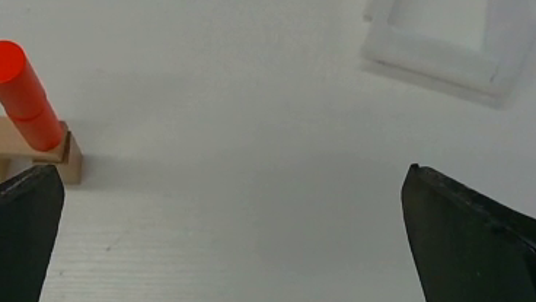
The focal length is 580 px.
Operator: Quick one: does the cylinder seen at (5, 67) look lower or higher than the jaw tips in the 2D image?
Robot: higher
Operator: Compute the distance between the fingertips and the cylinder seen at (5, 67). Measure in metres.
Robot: 0.178 m
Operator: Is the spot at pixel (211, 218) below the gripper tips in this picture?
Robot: yes
